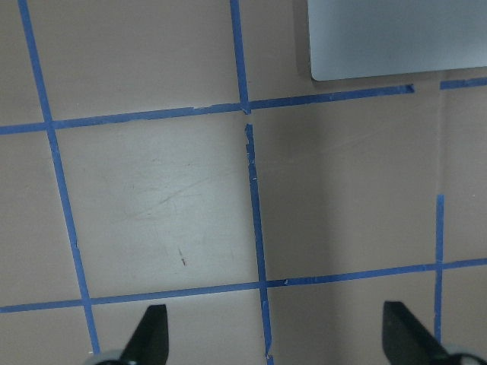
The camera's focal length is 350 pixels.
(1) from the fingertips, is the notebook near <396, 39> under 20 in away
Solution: yes
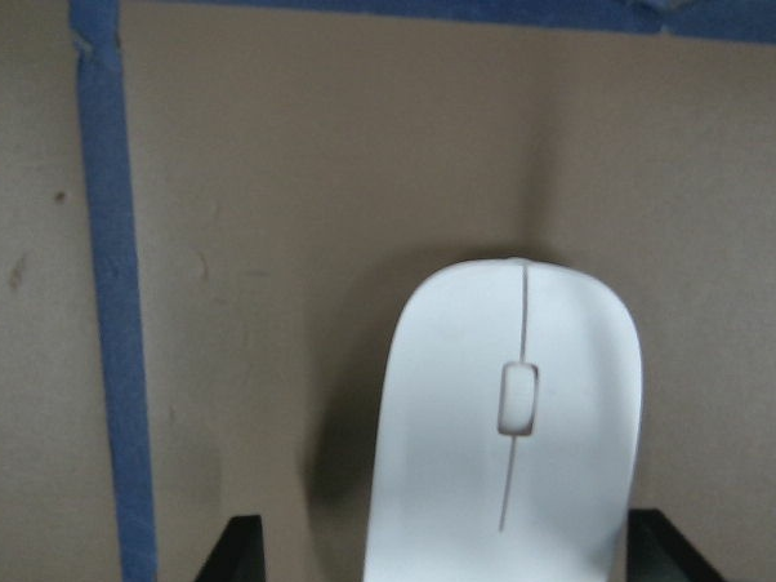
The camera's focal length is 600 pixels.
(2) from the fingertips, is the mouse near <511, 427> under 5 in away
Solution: yes
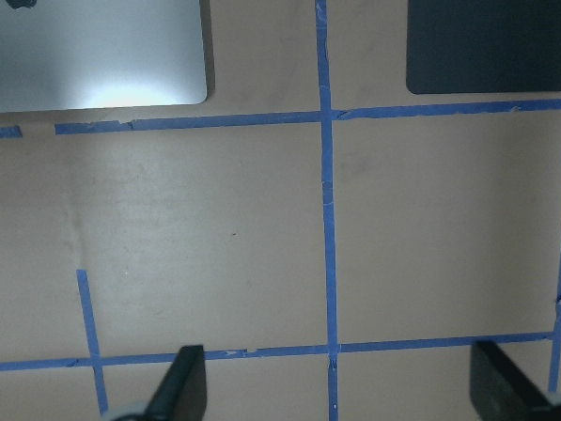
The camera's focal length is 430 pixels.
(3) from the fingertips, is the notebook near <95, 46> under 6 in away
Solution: no
